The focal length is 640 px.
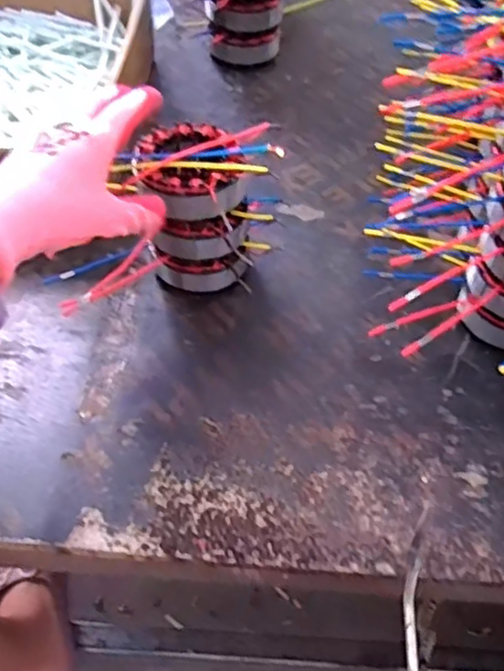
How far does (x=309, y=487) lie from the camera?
46.3cm

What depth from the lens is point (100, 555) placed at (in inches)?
16.91

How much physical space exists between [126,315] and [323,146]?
0.31 meters

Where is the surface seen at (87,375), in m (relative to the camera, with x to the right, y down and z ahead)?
(-0.133, 0.034, 0.518)

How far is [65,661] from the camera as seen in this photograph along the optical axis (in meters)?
0.70

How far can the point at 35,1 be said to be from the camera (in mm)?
802

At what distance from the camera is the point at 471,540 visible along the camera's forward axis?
44.0 cm

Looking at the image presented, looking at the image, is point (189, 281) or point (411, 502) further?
point (189, 281)

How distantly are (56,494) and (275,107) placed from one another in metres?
0.52

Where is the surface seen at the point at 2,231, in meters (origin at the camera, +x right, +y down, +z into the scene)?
(-0.134, -0.055, 0.355)

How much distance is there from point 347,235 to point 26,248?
1.125 ft

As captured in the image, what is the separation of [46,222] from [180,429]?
19.1cm

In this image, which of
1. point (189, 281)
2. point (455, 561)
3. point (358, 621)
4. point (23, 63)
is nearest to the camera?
point (455, 561)

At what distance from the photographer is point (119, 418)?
0.49 m

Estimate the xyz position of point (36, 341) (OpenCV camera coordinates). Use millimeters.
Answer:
(-180, 7, 540)

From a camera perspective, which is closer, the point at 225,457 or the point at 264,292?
the point at 225,457

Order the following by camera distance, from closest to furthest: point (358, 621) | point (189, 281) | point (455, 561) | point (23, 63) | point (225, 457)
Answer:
1. point (455, 561)
2. point (225, 457)
3. point (189, 281)
4. point (23, 63)
5. point (358, 621)

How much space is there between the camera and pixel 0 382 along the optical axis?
1.674 feet

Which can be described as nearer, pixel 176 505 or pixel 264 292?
pixel 176 505

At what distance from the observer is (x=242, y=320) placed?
560 mm

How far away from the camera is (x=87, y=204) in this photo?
0.39 metres

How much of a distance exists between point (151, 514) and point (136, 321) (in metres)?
0.18

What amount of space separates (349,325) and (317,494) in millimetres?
166
